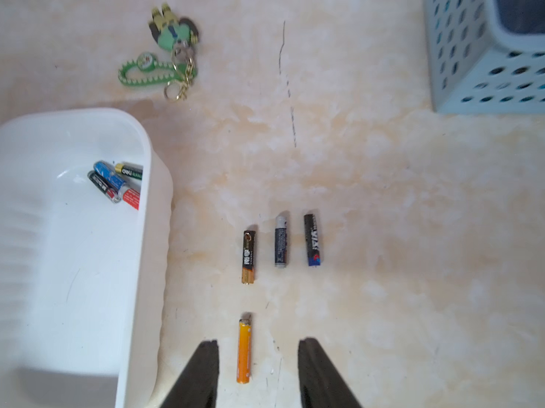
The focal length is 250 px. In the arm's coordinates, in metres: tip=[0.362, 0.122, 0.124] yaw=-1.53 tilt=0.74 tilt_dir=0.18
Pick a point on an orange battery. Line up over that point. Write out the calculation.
Orange battery: pixel (244, 324)
Spot straight below the gripper: (274, 322)
Offset right in the image ≈ -0.025 m
Offset up in the image ≈ -0.001 m
Image right, in the arm's axes = (cos(yaw), sin(yaw)) = (cos(-1.53), sin(-1.53)) = (0.041, -0.999)
Image up, in the arm's axes = (-sin(yaw), cos(yaw)) = (0.999, 0.041)
Move = offset right × image right + offset up × image up = -0.025 × (0.041, -0.999) + (-0.001) × (0.999, 0.041) = (-0.002, 0.025) m
New position = tip + move = (0.362, 0.122) + (-0.002, 0.025) = (0.360, 0.147) m
Length of the move = √((-0.002)² + 0.025²) = 0.025 m
Lined up before moving (within 0.02 m)? 0.025 ≥ 0.02, so no
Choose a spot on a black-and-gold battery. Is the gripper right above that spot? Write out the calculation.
Black-and-gold battery: pixel (249, 234)
Spot straight below the gripper: (274, 322)
Offset right in the image ≈ -0.021 m
Offset up in the image ≈ 0.069 m
Image right, in the arm's axes = (cos(yaw), sin(yaw)) = (cos(-1.53), sin(-1.53)) = (0.041, -0.999)
Image up, in the arm's axes = (-sin(yaw), cos(yaw)) = (0.999, 0.041)
Move = offset right × image right + offset up × image up = -0.021 × (0.041, -0.999) + 0.069 × (0.999, 0.041) = (0.068, 0.024) m
New position = tip + move = (0.362, 0.122) + (0.068, 0.024) = (0.430, 0.146) m
Length of the move = √(0.068² + 0.024²) = 0.072 m
Lined up (within 0.02 m)? 0.072 ≥ 0.02, so no
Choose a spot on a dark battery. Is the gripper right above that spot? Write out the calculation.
Dark battery: pixel (310, 225)
Spot straight below the gripper: (274, 322)
Offset right in the image ≈ 0.033 m
Offset up in the image ≈ 0.076 m
Image right, in the arm's axes = (cos(yaw), sin(yaw)) = (cos(-1.53), sin(-1.53)) = (0.041, -0.999)
Image up, in the arm's axes = (-sin(yaw), cos(yaw)) = (0.999, 0.041)
Move = offset right × image right + offset up × image up = 0.033 × (0.041, -0.999) + 0.076 × (0.999, 0.041) = (0.077, -0.030) m
New position = tip + move = (0.362, 0.122) + (0.077, -0.030) = (0.439, 0.092) m
Length of the move = √(0.077² + (-0.030)²) = 0.083 m
Lined up (within 0.02 m)? 0.083 ≥ 0.02, so no
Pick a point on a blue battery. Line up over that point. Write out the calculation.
Blue battery: pixel (101, 167)
Spot straight below the gripper: (274, 322)
Offset right in the image ≈ -0.175 m
Offset up in the image ≈ 0.137 m
Image right, in the arm's axes = (cos(yaw), sin(yaw)) = (cos(-1.53), sin(-1.53)) = (0.041, -0.999)
Image up, in the arm's axes = (-sin(yaw), cos(yaw)) = (0.999, 0.041)
Move = offset right × image right + offset up × image up = -0.175 × (0.041, -0.999) + 0.137 × (0.999, 0.041) = (0.130, 0.180) m
New position = tip + move = (0.362, 0.122) + (0.130, 0.180) = (0.492, 0.302) m
Length of the move = √(0.130² + 0.180²) = 0.222 m
Lined up before moving (within 0.02 m)? 0.222 ≥ 0.02, so no
